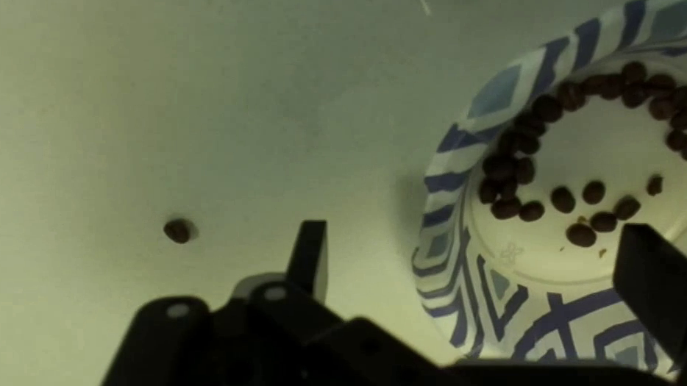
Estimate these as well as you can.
Seen from the camera, the round patterned bowl at 601,148 lies at a depth of 200 mm.
The spot at pixel 477,134 and the spot at pixel 568,207 differ in depth, and the closer of them is the spot at pixel 477,134.
The spot at pixel 40,373 lies at roughly 243 mm from the camera.
The spot at pixel 228,309 is more remote from the camera than the spot at pixel 116,378 by 28 mm.
From the viewpoint of this photo, the spot at pixel 407,204 is 208 mm away.
The distance from the spot at pixel 568,207 to the round patterned bowl at 601,148 is 26 mm.
The camera depth at the spot at pixel 523,143 is 196 mm.
